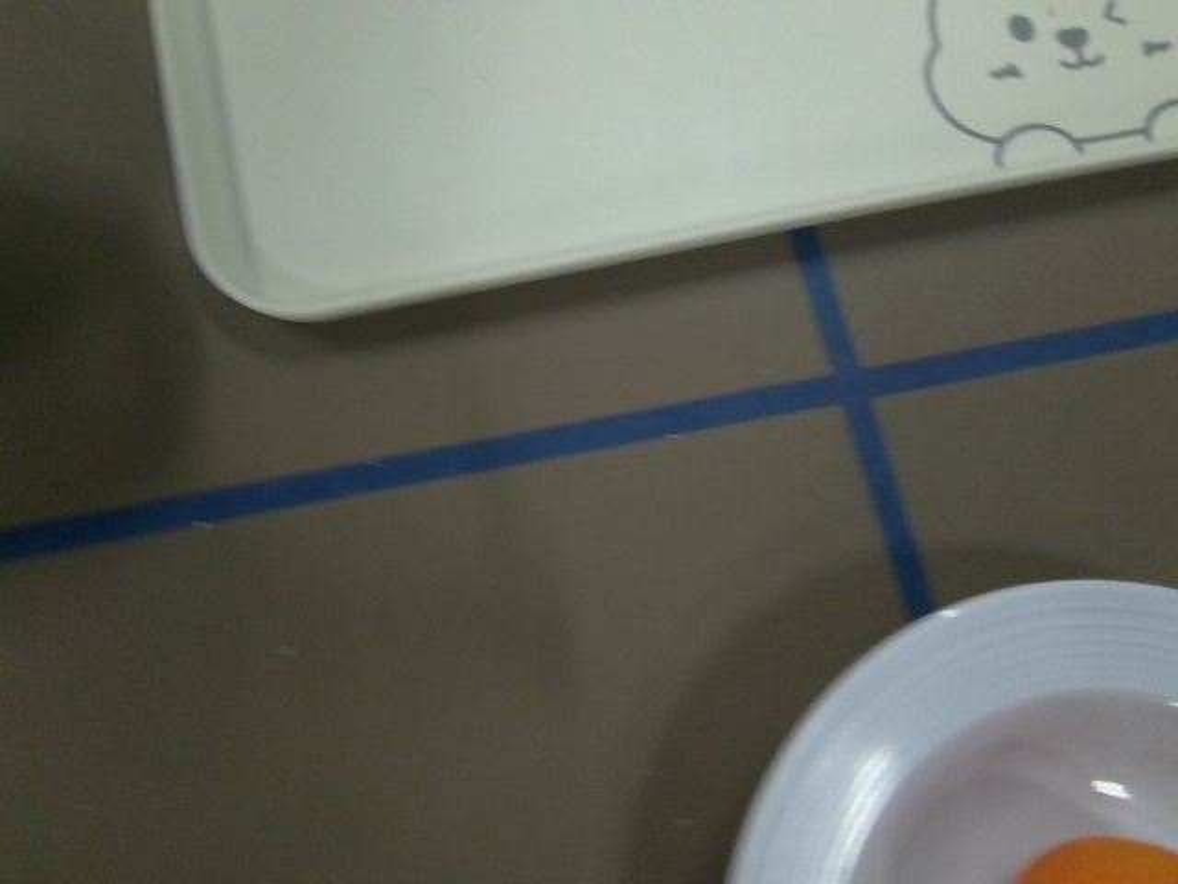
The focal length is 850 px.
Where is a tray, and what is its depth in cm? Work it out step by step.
Location: (378, 155)
Opposite edges: (175, 160), (1149, 160)
Size in the image = 1149 - 175 = 974 px
Physical size: about 32.2 cm
Depth = focal length * physical size / size in the image = 850 * 32.2 / 974 = 28.1 cm
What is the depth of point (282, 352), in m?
0.27
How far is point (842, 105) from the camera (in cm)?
29.0
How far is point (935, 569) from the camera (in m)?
0.26
